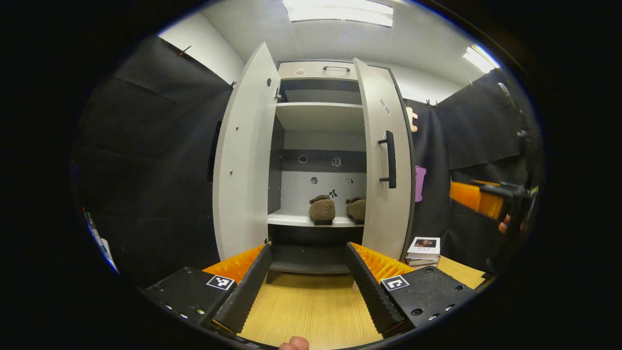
the shoe cabinet at (318, 109) camera range: 55.6 centimeters
the point at (285, 222) camera range: 47.2 centimeters
the point at (340, 211) camera range: 74.7 centimeters
the point at (378, 138) camera range: 35.5 centimeters
the point at (309, 125) camera range: 71.0 centimeters
the point at (285, 254) camera range: 56.0 centimeters
